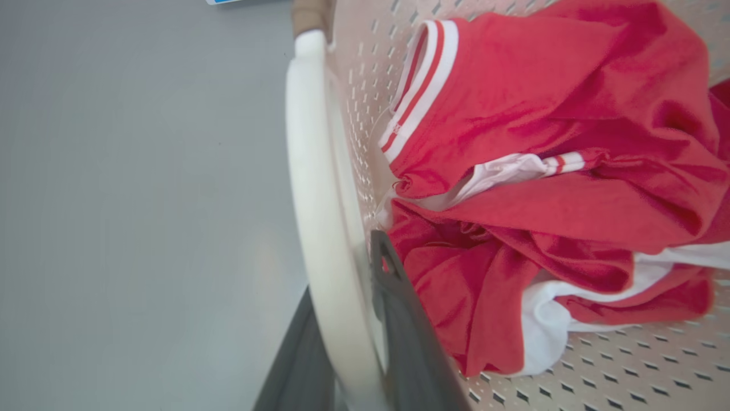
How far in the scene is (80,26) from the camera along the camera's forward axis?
16.65 inches

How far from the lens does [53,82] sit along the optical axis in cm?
41.2

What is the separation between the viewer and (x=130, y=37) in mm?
425

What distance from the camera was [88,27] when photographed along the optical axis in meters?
0.424

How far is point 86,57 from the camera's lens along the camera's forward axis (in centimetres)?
41.9
